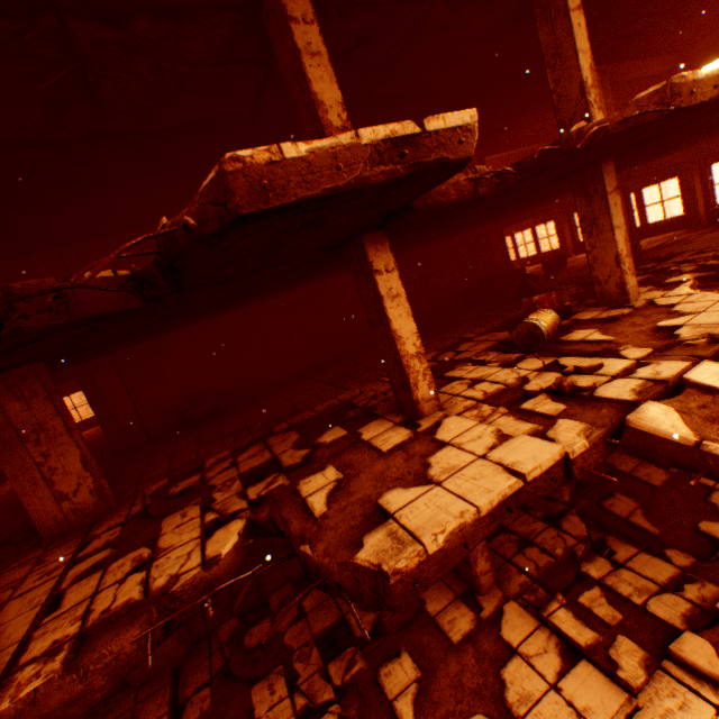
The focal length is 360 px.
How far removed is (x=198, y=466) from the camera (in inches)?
262

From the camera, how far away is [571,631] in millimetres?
4648

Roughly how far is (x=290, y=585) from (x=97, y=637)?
15.3 feet

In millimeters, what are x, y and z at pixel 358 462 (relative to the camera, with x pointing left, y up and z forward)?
(7, -1320, 4617)

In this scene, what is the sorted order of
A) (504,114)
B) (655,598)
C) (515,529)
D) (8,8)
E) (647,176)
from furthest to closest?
(647,176) > (504,114) > (515,529) > (655,598) > (8,8)

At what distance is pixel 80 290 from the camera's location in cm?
313

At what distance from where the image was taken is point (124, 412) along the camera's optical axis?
403 inches

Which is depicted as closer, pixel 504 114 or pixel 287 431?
pixel 287 431

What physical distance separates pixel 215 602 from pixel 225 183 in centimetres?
842

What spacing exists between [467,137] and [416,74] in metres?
6.10

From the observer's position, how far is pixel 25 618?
3.83m

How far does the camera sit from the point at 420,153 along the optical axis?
2680 millimetres

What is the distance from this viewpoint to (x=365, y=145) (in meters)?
2.46

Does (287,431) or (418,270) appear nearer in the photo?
(287,431)

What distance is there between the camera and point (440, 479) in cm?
355

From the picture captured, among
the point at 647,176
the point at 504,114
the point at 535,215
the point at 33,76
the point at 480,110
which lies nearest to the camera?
the point at 33,76

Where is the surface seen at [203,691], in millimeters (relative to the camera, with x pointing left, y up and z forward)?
(2494, -5321, 5762)

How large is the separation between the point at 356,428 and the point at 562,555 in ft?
13.2

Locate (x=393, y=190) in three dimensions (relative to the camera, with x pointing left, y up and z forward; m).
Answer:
(-0.28, 1.40, 2.98)

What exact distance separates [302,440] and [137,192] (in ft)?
22.0

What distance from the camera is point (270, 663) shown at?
19.3 feet

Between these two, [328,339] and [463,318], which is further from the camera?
[328,339]

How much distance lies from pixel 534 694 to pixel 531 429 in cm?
319
